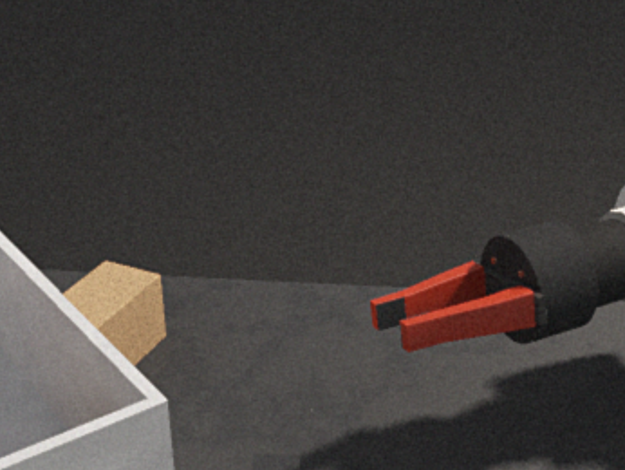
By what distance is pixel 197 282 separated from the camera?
0.95 meters

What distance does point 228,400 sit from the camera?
796 millimetres

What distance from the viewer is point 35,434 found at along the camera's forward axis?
75.7cm

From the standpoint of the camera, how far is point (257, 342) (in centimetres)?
86.4

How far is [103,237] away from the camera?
2.74 meters

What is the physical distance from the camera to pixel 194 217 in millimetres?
2838

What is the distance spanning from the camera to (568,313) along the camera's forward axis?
2.250 feet

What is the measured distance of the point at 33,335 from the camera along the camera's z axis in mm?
763
